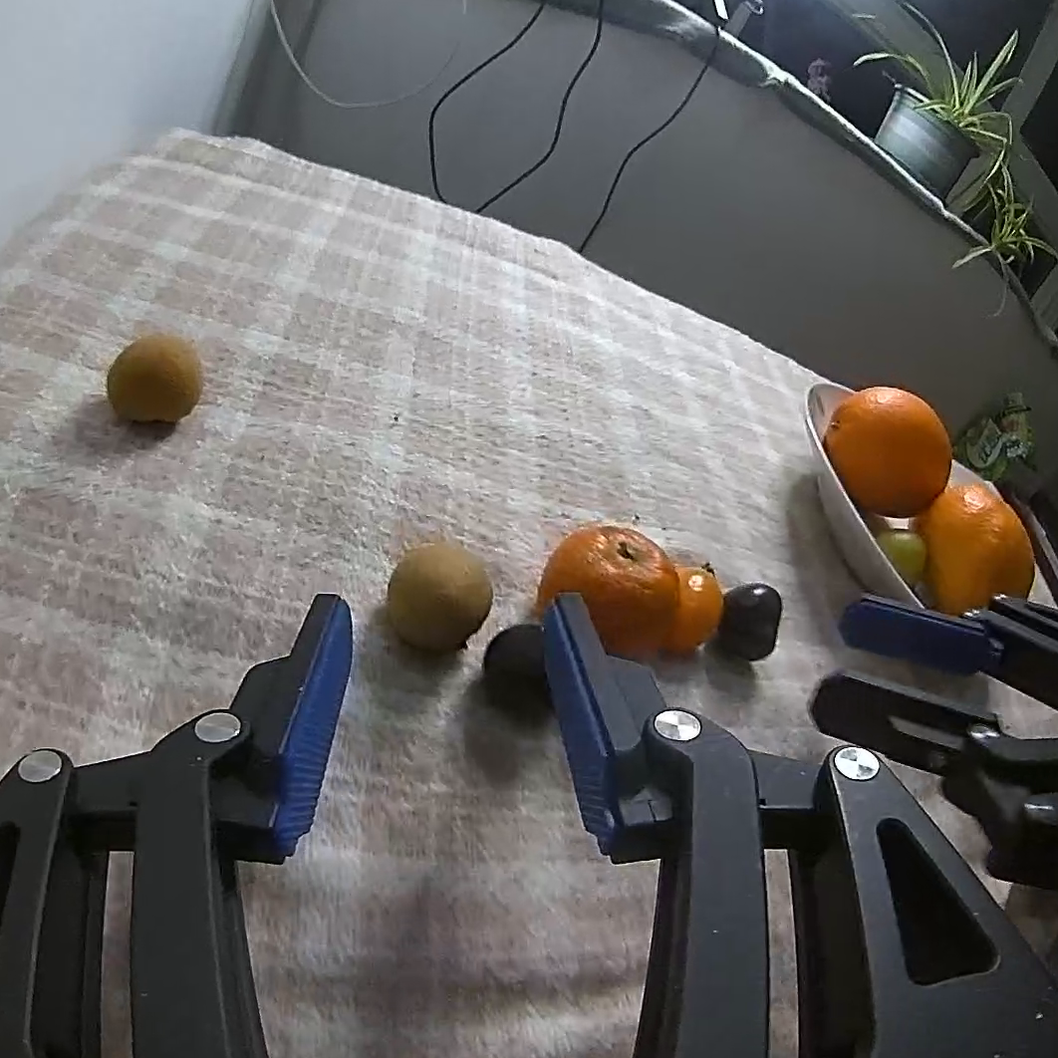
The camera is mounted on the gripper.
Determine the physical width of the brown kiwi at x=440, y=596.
Maybe 2.5 centimetres.
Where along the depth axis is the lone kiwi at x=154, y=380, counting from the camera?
Roughly 15.0 centimetres from the viewpoint.
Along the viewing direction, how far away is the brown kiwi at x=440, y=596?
Somewhere near 13.6 centimetres.
